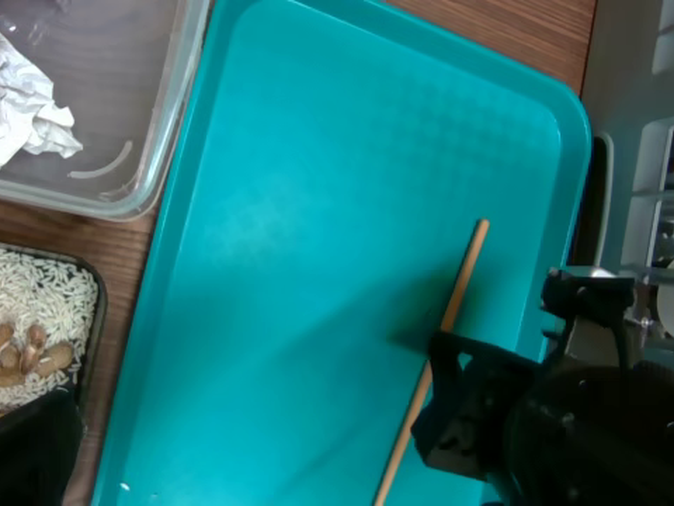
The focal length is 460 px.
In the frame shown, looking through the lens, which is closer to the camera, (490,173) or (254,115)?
(254,115)

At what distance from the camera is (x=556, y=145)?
379 mm

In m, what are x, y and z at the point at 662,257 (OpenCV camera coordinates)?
(0.218, 0.003, 0.325)

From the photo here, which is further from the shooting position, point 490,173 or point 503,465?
point 490,173

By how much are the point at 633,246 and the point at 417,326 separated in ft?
0.527

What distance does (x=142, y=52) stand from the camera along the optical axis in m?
0.262

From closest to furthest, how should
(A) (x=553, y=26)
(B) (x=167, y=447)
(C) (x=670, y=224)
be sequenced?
(B) (x=167, y=447), (C) (x=670, y=224), (A) (x=553, y=26)

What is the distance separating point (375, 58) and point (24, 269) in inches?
10.26

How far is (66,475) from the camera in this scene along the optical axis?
87 millimetres

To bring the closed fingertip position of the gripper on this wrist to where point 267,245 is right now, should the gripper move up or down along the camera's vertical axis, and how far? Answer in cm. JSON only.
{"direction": "up", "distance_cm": 3.9}

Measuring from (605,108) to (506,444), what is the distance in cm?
28.1

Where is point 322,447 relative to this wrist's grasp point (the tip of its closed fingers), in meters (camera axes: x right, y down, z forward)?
(-0.002, 0.102, 0.223)

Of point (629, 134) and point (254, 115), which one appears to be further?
point (629, 134)

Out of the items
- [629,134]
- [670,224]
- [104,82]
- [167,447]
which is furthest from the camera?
[629,134]

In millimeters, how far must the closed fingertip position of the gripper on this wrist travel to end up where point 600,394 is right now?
99

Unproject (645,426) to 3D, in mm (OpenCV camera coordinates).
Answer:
(83, 47, 130)

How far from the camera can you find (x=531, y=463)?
0.093 m

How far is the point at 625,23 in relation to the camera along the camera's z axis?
0.371 meters

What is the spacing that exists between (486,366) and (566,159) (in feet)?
0.730

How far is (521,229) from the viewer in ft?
1.218

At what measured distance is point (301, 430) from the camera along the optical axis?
311 millimetres

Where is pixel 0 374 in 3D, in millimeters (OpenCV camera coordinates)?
(-186, 67, 234)

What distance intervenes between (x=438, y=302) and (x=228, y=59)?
0.732 ft

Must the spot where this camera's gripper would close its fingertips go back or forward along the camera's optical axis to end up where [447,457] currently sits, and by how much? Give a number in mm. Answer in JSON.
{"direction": "forward", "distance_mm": 146}

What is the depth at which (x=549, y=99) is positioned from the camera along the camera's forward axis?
366 mm

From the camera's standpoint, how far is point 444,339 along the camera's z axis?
317 millimetres

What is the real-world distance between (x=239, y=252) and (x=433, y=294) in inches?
5.80
